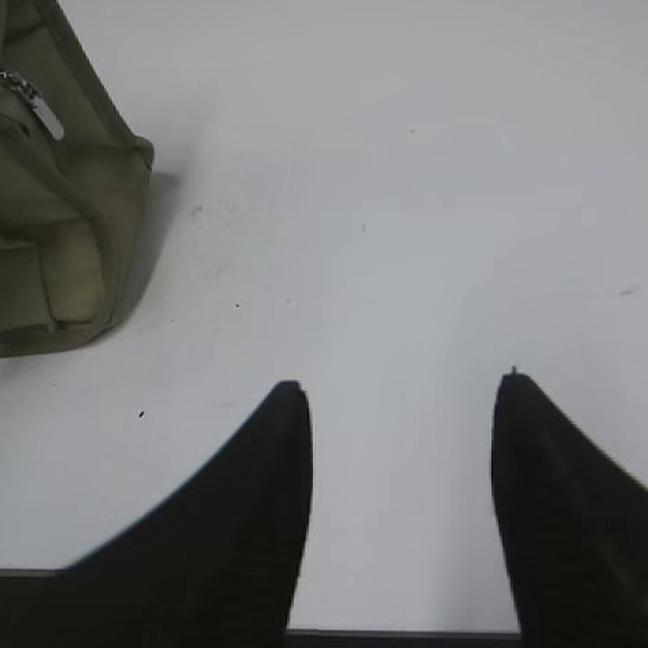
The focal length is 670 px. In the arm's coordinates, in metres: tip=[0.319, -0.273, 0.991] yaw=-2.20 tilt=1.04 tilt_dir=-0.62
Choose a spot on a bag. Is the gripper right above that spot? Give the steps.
Bag: at (35, 221)
Where the gripper would land: (406, 631)
Offset right in the image ≈ -0.195 m
Offset up in the image ≈ 0.196 m
Image right, in the arm's axes = (cos(yaw), sin(yaw)) = (cos(-2.20), sin(-2.20)) = (-0.589, -0.808)
Image up, in the arm's axes = (-sin(yaw), cos(yaw)) = (0.808, -0.589)
Move = offset right * image right + offset up * image up = -0.195 * (-0.589, -0.808) + 0.196 * (0.808, -0.589) = (0.273, 0.042) m
New position = tip + move = (0.319, -0.273) + (0.273, 0.042) = (0.592, -0.231) m
Distance to move = sqrt(0.273^2 + 0.042^2) = 0.276 m
Lined up (within 0.02 m)? 0.276 >= 0.02, so no
